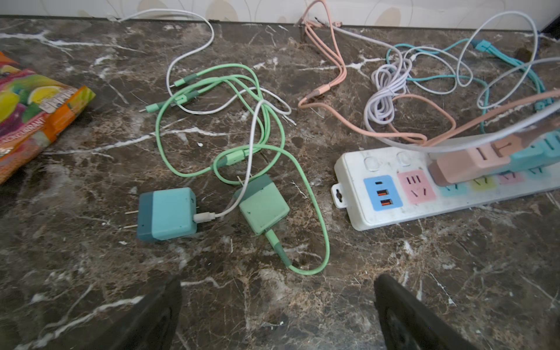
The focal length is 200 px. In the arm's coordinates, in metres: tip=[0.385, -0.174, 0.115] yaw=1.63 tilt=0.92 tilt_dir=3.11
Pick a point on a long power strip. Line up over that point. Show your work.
Long power strip: at (386, 190)
Spot straight below the gripper: (262, 282)
Error right in the image ≈ 0.128 m
Error up in the image ≈ 0.081 m
Image right, in the arm's axes = (cos(yaw), sin(yaw)) = (cos(1.63), sin(1.63)) = (-0.059, 0.998)
Image up, in the arm's axes = (-sin(yaw), cos(yaw)) = (-0.998, -0.059)
Move = error right × image right + error up × image up = 0.128 × (-0.059, 0.998) + 0.081 × (-0.998, -0.059) = (-0.088, 0.123) m
Target = tip + move = (0.385, -0.174) + (-0.088, 0.123) = (0.297, -0.051) m
Length of the move = √((-0.088)² + 0.123²) = 0.151 m
Lined up before moving (within 0.02 m)? 0.151 ≥ 0.02, so no
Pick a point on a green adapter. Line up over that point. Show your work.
Green adapter: at (263, 206)
Spot straight below the gripper: (262, 282)
Error right in the image ≈ -0.002 m
Error up in the image ≈ 0.062 m
Image right, in the arm's axes = (cos(yaw), sin(yaw)) = (cos(1.63), sin(1.63)) = (-0.059, 0.998)
Image up, in the arm's axes = (-sin(yaw), cos(yaw)) = (-0.998, -0.059)
Move = error right × image right + error up × image up = -0.002 × (-0.059, 0.998) + 0.062 × (-0.998, -0.059) = (-0.062, -0.006) m
Target = tip + move = (0.385, -0.174) + (-0.062, -0.006) = (0.323, -0.180) m
Length of the move = √((-0.062)² + (-0.006)²) = 0.062 m
Lined up before moving (within 0.02 m)? 0.062 ≥ 0.02, so no
